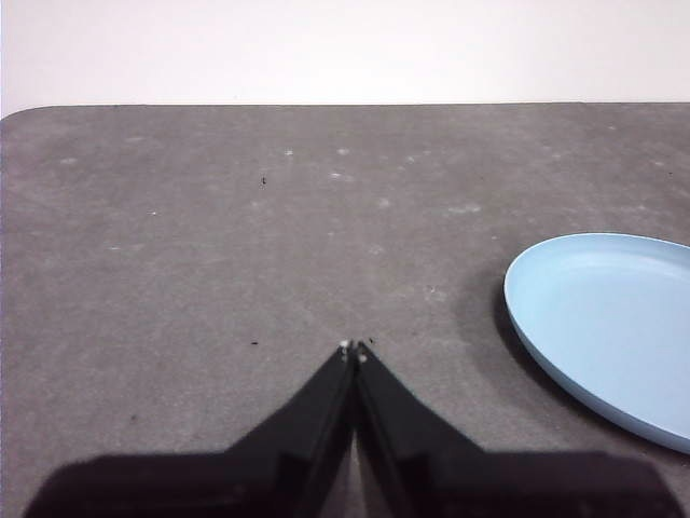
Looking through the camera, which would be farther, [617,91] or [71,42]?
[617,91]

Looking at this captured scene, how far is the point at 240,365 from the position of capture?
28.4 centimetres

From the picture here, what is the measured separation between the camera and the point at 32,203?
439 millimetres

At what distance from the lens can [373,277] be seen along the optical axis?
0.36 meters

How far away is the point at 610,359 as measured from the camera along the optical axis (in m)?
0.30

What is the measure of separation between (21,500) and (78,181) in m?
0.35

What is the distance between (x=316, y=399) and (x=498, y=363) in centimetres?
22.2

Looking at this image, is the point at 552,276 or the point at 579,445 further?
the point at 552,276

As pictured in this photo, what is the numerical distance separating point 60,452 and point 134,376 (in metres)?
0.05

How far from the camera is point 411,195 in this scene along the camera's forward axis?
48.7 centimetres

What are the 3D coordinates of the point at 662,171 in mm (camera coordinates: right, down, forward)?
(356, -102, 567)

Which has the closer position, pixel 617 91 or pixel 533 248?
pixel 533 248

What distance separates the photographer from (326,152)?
576 mm

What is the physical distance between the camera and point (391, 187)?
500mm

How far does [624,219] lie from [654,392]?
0.23m

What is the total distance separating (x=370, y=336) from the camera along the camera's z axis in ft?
1.02

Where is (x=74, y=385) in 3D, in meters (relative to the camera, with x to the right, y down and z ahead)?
(-0.151, 0.068, 0.267)

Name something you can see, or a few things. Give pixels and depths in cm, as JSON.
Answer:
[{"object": "plate", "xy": [609, 325], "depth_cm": 32.3}]
